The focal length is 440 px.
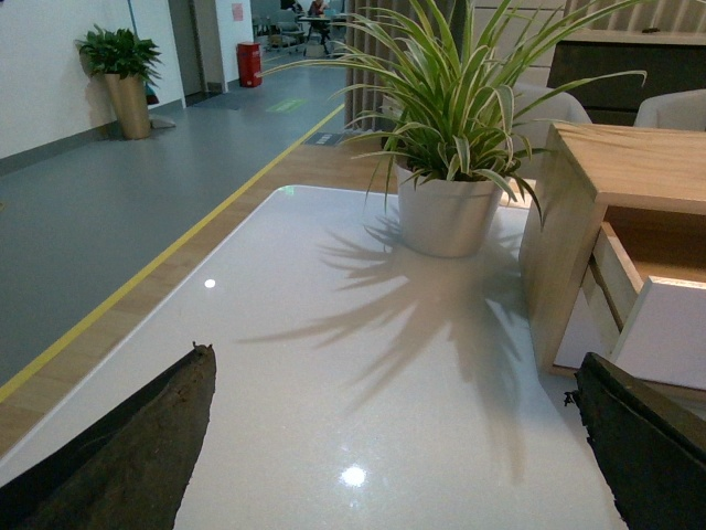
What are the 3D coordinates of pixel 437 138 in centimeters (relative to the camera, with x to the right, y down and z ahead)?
(11.7, -18.3, 60.7)

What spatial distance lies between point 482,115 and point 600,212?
26.4cm

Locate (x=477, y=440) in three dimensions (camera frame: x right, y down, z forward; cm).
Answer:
(11.5, 15.6, 40.5)

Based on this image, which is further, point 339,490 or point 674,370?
point 339,490

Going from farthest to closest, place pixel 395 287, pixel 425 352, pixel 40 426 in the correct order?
pixel 395 287
pixel 425 352
pixel 40 426

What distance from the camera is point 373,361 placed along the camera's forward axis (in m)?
0.49

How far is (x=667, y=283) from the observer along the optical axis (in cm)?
27.1

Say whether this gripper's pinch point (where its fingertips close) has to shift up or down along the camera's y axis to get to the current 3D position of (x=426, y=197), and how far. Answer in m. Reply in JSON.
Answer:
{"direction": "up", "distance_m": 0.128}

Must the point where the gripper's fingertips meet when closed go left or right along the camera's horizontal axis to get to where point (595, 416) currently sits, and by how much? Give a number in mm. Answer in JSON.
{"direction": "right", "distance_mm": 42}

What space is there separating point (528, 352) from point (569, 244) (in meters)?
0.15

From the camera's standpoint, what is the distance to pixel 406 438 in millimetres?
405

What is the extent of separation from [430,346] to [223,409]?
240mm

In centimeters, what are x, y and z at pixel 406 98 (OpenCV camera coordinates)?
(7.5, -23.8, 60.6)

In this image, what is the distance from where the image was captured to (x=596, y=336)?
434mm

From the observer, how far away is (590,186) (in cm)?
38.5

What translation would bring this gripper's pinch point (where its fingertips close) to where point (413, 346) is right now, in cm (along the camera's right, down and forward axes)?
(6.2, 6.7, 41.6)

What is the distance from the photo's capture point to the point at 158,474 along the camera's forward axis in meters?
0.08

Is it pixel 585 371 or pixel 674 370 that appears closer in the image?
pixel 585 371

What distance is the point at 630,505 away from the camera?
83 millimetres

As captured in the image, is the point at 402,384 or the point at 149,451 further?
the point at 402,384

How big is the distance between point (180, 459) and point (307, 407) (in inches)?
14.38

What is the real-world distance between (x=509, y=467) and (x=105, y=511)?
0.39m

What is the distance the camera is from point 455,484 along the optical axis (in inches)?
14.46

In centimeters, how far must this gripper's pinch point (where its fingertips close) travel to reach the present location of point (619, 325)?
28.1

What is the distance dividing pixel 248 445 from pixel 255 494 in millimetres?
49

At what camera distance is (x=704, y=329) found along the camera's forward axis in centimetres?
27.9

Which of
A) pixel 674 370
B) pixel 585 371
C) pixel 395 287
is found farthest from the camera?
pixel 395 287
